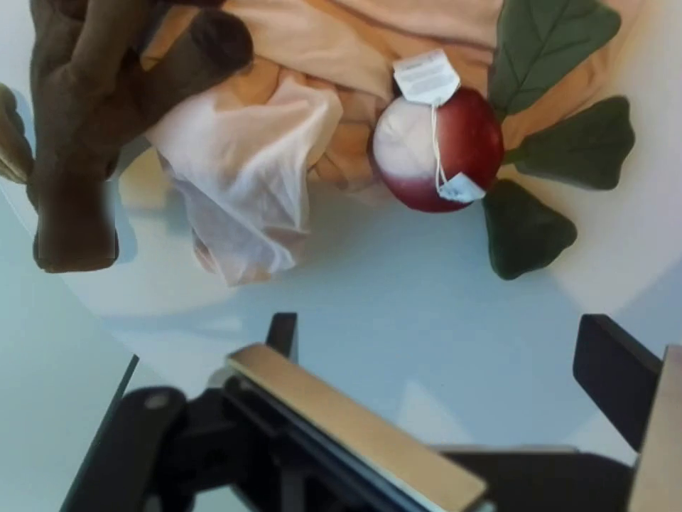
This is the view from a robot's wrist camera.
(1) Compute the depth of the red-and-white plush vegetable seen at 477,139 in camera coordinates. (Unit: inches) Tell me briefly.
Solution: Close to 12 in.
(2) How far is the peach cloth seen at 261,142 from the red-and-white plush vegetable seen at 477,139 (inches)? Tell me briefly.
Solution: ~5 in
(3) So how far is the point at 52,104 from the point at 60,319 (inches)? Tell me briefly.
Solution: Roughly 28 in in a straight line.
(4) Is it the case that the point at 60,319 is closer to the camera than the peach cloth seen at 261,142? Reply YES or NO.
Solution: NO
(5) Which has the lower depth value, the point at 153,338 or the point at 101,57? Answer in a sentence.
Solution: I'd say the point at 101,57.
